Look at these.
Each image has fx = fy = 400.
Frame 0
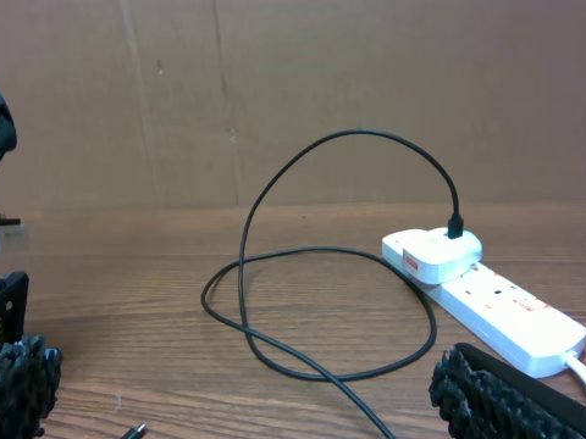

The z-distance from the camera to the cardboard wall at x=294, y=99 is 57cm.
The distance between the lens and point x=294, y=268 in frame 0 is 48cm.
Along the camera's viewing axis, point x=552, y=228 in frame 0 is 52cm out.
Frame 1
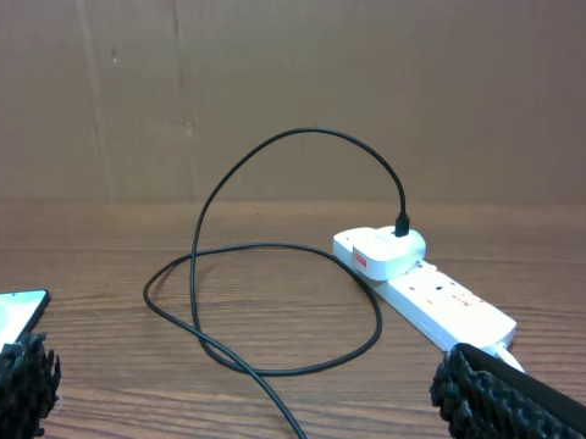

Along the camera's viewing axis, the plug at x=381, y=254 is 39cm out.
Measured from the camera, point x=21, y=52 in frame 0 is 58cm away.
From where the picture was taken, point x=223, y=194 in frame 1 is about 64cm away.
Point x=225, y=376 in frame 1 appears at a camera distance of 32cm.
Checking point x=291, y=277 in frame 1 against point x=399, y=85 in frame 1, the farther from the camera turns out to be point x=399, y=85 in frame 1.
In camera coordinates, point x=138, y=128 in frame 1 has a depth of 59cm.
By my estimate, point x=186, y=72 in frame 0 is 57cm from the camera.
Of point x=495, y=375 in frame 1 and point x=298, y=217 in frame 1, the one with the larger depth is point x=298, y=217 in frame 1.
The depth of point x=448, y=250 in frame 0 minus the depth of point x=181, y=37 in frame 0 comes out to -16cm.
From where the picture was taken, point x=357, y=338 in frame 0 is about 36cm away.
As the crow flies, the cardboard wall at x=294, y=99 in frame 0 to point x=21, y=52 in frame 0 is 44cm.
